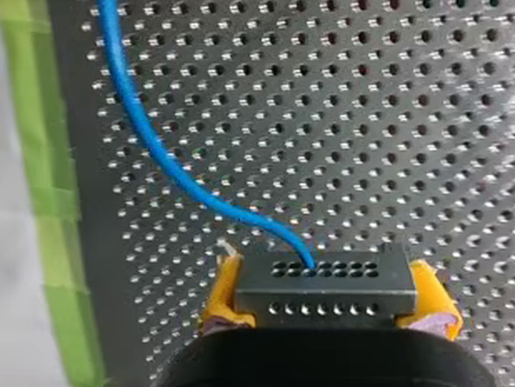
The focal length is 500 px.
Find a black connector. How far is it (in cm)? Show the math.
Position in the image: (325, 287)
Edge pixels: (235, 286), (415, 288)
Size in the image = √((415 − 235)² + (288 − 286)²) = 180 px
Actual size ≈ 4.0 cm
Distance from the camera = focal length × actual size / size in the image = 500 × 4.0 / 180 = 11.1 cm
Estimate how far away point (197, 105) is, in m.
0.359
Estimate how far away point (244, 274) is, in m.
0.117
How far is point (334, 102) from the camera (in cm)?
34.6
